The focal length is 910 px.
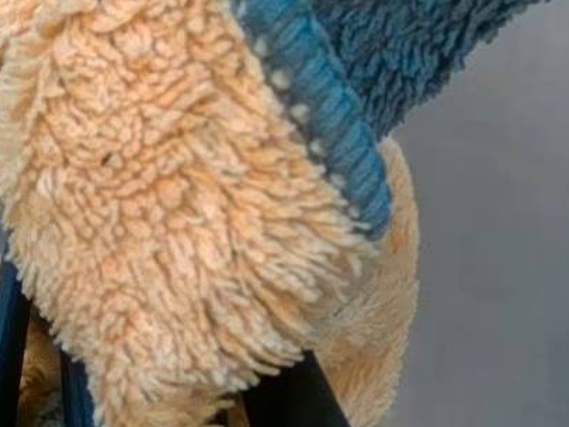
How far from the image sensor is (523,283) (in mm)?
469

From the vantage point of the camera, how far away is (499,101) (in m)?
0.438

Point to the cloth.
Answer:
[135,134]

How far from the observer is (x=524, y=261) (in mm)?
466

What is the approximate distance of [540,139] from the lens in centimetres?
44.6
